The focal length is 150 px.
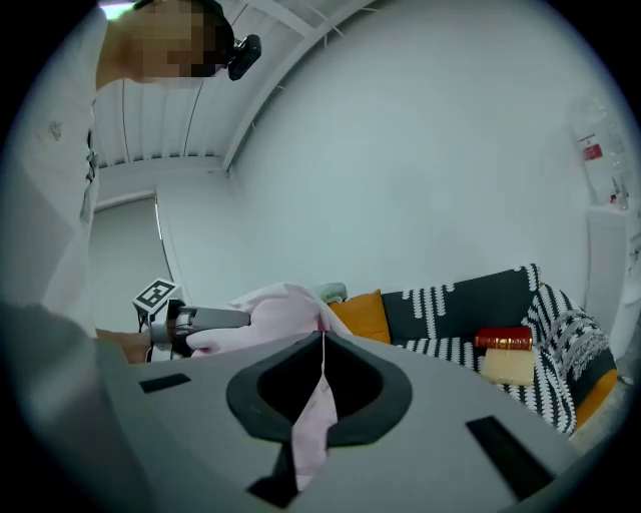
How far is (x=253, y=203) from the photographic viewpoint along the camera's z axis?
1.718 m

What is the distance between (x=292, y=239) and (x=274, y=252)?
35.3 centimetres

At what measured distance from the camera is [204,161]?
1.555 meters

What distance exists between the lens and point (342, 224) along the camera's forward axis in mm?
1076

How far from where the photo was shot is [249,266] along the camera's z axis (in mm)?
1785

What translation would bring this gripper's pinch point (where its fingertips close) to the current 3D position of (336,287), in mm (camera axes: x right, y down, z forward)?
(115, 186, 1057)

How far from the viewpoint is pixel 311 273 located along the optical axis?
4.501ft

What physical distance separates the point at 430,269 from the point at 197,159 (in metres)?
2.787

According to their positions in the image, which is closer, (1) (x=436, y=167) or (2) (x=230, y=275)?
(1) (x=436, y=167)

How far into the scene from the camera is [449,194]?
2.049ft

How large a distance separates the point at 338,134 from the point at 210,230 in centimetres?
168.7

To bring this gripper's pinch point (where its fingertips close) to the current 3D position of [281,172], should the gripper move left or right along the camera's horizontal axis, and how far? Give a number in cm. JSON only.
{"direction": "left", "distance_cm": 38.0}

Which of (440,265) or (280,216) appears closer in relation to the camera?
(440,265)

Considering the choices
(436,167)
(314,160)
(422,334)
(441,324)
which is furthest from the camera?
(314,160)

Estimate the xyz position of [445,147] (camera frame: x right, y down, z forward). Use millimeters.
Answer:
(646, -572, 560)

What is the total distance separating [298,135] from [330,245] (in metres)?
1.012

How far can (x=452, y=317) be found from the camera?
0.657m

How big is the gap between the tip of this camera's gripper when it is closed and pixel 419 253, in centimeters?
90.3

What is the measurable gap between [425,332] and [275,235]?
154.4 cm

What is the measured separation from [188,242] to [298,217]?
1300mm

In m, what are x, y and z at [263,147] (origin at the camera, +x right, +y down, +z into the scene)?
(-0.647, -1.207, 1.405)

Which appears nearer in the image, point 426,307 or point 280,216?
point 426,307

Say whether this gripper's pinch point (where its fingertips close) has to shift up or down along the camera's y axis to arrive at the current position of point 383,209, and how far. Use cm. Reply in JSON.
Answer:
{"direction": "up", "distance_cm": 34.1}

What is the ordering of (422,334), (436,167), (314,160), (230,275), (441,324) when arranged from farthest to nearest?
1. (230,275)
2. (314,160)
3. (422,334)
4. (441,324)
5. (436,167)

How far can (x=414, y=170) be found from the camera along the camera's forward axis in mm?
702

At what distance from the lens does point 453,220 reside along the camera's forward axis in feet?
2.111

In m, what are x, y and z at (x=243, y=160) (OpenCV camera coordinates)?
(-1.039, -1.271, 1.680)
